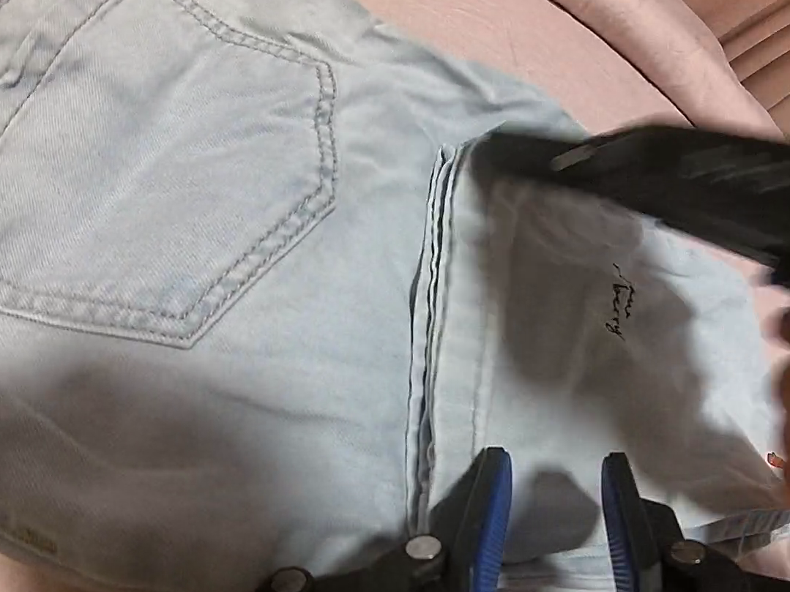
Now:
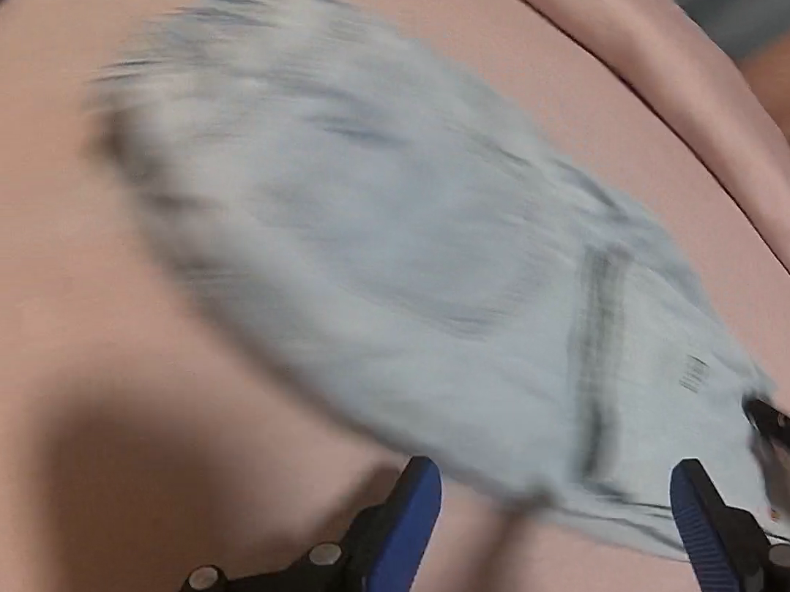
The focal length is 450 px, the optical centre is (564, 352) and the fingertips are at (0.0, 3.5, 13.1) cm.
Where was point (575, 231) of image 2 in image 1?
[408, 127]
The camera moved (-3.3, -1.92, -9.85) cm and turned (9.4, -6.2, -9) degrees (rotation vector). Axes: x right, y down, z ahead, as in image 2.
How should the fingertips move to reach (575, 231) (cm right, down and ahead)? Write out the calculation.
In image 1: (408, 127)
Lens distortion: too large to triangulate
Depth ~ 25.6 cm
Right of the camera ~ 0.7 cm
Down from the camera ~ -7.1 cm
Offset = (right, down, depth) - fingertips = (0.7, -7.1, 25.6) - (0.0, 3.5, 13.1) = (0.7, -10.6, 12.5) cm
Between the fingers? no
